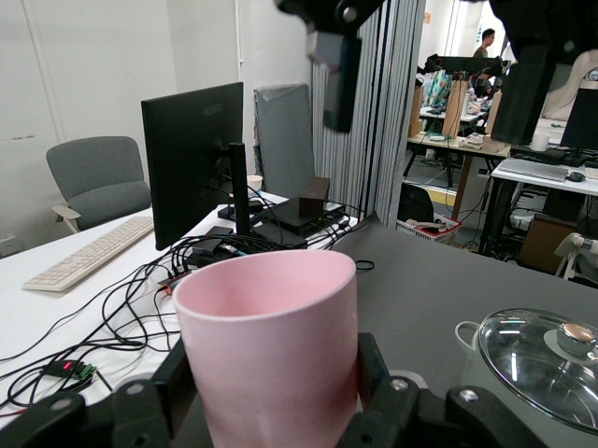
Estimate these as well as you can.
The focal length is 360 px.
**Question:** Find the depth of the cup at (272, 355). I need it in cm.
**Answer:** About 11.0 centimeters from the camera.

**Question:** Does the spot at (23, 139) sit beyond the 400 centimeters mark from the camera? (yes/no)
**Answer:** no

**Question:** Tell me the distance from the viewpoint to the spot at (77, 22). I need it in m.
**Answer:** 1.940 meters.

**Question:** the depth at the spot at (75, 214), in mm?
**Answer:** About 1683 millimeters from the camera.

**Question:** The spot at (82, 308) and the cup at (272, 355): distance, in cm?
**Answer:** Looks like 90.0 centimeters.

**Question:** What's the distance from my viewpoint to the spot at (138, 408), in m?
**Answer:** Roughly 0.102 meters from the viewpoint.

